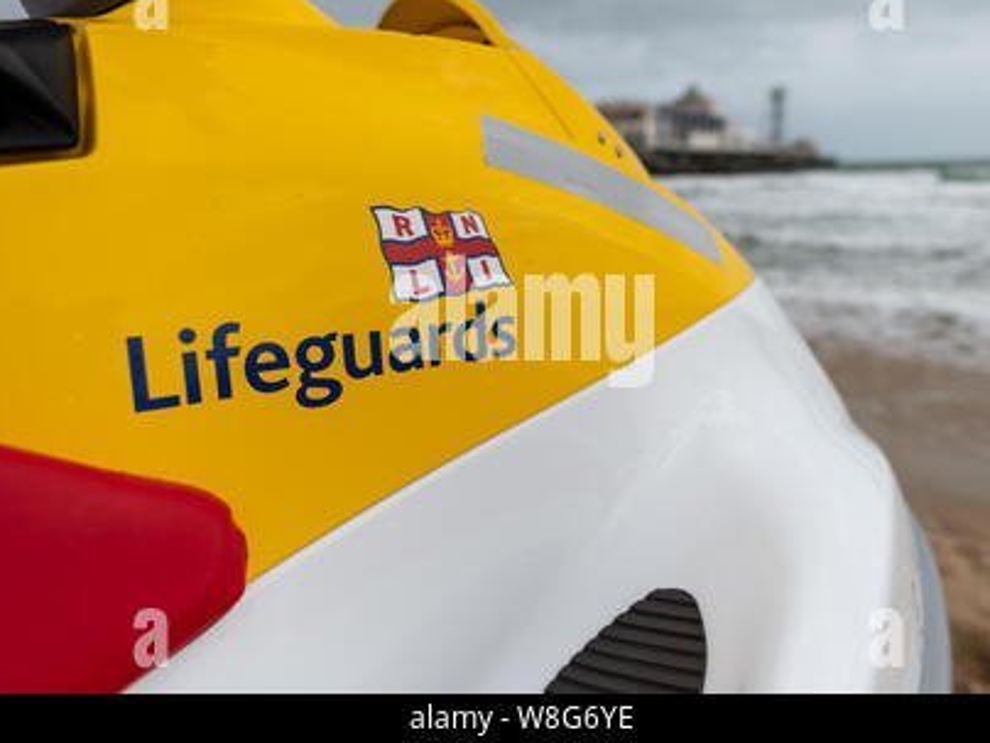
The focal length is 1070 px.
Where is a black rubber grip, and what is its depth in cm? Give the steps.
Pixel: (643, 651)
Endpoints: (547, 690), (704, 626)
Size in the image = sqrt((704 - 547)^2 + (690 - 626)^2) = 170 px
Actual size: about 13.7 cm
Distance = focal length * actual size / size in the image = 1070 * 13.7 / 170 = 86.2 cm
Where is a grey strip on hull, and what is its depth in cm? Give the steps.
Pixel: (591, 182)
Endpoints: (481, 126), (716, 241)
Size in the image = sqrt((716 - 481)^2 + (241 - 126)^2) = 262 px
Actual size: about 23.5 cm
Distance = focal length * actual size / size in the image = 1070 * 23.5 / 262 = 96.0 cm
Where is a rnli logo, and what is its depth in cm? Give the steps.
Pixel: (437, 253)
Endpoints: (381, 236), (506, 273)
Size in the image = sqrt((506 - 381)^2 + (273 - 236)^2) = 130 px
Actual size: about 9.7 cm
Distance = focal length * actual size / size in the image = 1070 * 9.7 / 130 = 79.8 cm
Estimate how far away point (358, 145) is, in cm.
78.6
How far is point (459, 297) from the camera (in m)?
0.806
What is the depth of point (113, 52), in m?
0.717
